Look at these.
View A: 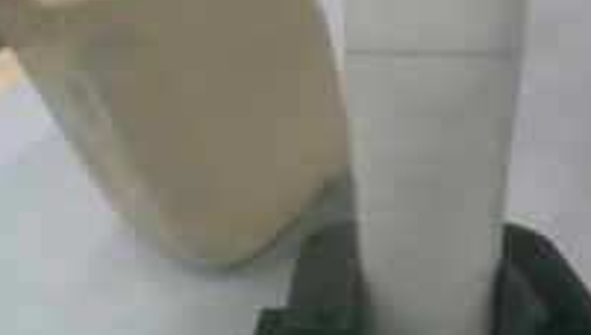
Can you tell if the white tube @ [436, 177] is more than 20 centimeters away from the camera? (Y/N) N
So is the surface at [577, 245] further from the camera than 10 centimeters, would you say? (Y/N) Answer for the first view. Y
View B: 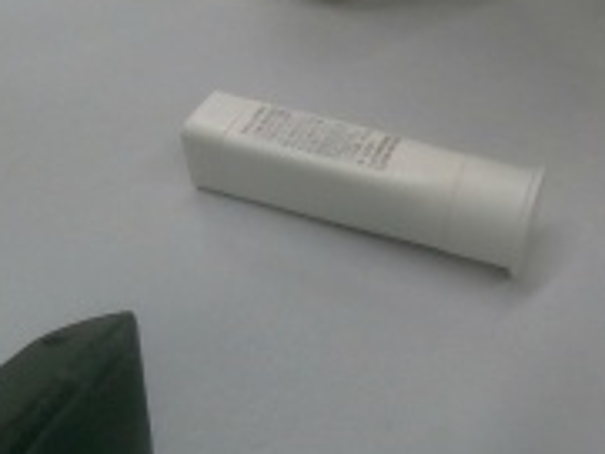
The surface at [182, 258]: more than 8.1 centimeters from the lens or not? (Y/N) Y
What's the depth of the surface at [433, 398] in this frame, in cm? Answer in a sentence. It's roughly 15.2 centimeters from the lens.
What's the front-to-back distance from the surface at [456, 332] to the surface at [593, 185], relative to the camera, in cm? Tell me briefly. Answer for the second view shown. by 3.5 centimeters
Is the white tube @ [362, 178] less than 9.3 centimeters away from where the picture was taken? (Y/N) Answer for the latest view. N
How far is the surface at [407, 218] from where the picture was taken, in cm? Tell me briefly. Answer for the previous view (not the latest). 8.3 centimeters or so.
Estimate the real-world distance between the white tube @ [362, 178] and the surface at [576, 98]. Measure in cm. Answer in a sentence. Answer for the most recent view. My estimate is 9.6 centimeters.
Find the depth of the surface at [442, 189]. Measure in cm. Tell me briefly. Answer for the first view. Approximately 8.3 centimeters.
